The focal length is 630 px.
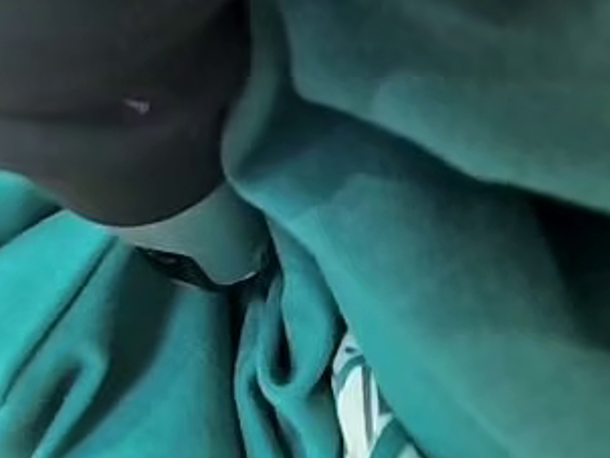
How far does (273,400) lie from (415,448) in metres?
0.02

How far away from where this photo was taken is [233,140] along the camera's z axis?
73mm

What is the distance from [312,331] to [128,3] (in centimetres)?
4.9

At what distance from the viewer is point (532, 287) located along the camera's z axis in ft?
0.23

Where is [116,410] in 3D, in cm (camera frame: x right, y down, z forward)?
(-2.9, 2.8, 10.2)

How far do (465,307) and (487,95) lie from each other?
0.02 m

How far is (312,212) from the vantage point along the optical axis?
0.07 metres

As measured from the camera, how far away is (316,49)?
0.07 meters

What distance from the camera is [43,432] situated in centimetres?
10.5

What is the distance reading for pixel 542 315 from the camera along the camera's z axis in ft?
0.23

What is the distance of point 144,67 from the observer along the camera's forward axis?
64 millimetres

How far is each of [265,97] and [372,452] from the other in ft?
0.15

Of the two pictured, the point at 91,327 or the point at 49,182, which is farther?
the point at 91,327

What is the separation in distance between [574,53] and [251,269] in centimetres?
5.3

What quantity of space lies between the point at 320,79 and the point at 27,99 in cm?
3.0

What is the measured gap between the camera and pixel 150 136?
71 millimetres

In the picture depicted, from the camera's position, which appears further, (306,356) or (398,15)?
(306,356)

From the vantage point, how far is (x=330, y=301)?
3.37 inches

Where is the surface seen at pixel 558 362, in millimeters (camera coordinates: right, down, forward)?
(28, 15, 70)

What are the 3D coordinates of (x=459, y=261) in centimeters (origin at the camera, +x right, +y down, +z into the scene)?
(1.8, 0.4, 7.1)

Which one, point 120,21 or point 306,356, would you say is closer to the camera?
point 120,21
